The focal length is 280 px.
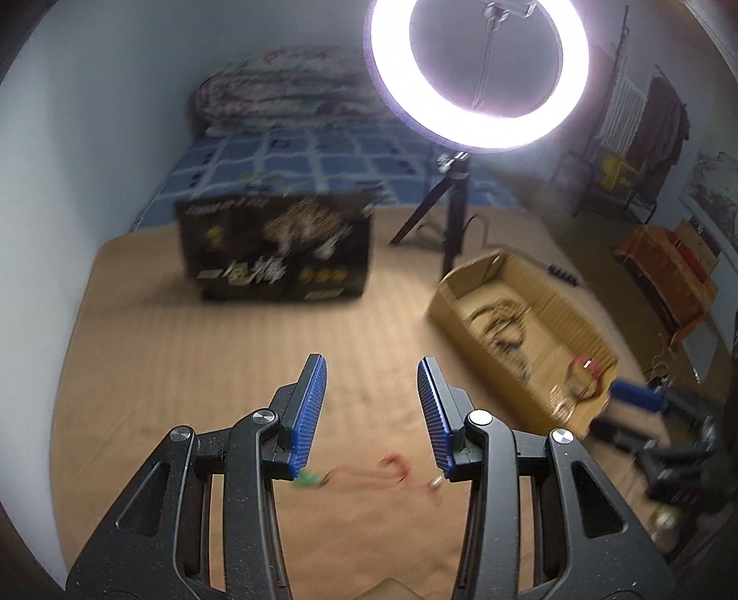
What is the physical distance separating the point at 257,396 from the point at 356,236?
8.31 inches

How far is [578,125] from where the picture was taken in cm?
138.2

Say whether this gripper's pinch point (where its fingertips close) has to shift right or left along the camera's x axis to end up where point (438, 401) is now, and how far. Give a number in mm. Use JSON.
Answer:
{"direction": "right", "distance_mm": 23}

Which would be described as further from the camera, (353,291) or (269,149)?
(269,149)

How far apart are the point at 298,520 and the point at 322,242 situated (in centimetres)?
30.0

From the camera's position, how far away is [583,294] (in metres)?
0.459

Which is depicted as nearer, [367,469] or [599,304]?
[367,469]

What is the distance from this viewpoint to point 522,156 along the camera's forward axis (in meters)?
1.708

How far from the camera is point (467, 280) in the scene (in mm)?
388

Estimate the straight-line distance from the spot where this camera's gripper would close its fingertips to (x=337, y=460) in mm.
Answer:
174

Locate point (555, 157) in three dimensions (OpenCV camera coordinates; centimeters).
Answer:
(146.0, -105.6, 171.3)

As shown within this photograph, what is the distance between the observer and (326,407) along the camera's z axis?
0.913ft

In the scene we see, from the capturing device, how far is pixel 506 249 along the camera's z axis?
0.510 meters

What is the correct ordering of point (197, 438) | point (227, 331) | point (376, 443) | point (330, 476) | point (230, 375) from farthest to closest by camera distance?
point (227, 331) → point (230, 375) → point (376, 443) → point (330, 476) → point (197, 438)

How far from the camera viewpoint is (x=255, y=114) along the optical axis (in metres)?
0.790

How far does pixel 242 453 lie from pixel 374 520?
22.6 cm

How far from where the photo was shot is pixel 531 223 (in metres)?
0.615

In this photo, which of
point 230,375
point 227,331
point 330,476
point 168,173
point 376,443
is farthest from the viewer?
point 168,173

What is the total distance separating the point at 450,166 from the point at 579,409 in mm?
363

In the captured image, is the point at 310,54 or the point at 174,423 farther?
the point at 310,54

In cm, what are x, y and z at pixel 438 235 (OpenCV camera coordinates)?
(12.7, -10.4, 51.0)

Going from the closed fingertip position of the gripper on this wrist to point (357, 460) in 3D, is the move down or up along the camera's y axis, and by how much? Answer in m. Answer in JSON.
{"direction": "down", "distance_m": 0.131}

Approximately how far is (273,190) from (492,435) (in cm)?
60.8

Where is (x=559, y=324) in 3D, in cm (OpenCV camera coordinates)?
(28.6, 5.0, 35.9)

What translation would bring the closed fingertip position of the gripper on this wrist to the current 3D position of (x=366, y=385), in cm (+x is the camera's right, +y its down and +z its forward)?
(-0.3, 6.8, 17.1)

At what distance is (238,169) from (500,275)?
2.169ft

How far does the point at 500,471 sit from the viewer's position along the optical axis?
5.5cm
